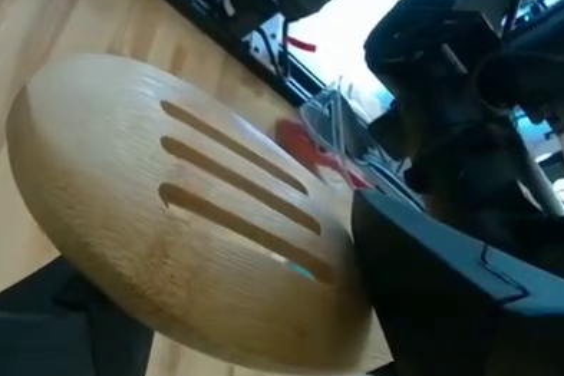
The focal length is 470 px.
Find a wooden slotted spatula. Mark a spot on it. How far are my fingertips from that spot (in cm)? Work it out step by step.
Where the fingertips would meet: at (271, 215), depth: about 10.9 cm
Wooden slotted spatula: at (185, 211), depth: about 7.3 cm
Forward = object depth - fingertip depth = 7.3 - 10.9 = -3.6 cm
Right of the fingertips: about -1.7 cm
Down from the fingertips: about -0.7 cm
Straight-line distance = sqrt(forward^2 + right^2 + down^2) = sqrt((-3.6)^2 + (-1.7)^2 + (-0.7)^2) = 4.0 cm
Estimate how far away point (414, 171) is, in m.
0.253
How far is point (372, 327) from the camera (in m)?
0.092
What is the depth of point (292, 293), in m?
0.077
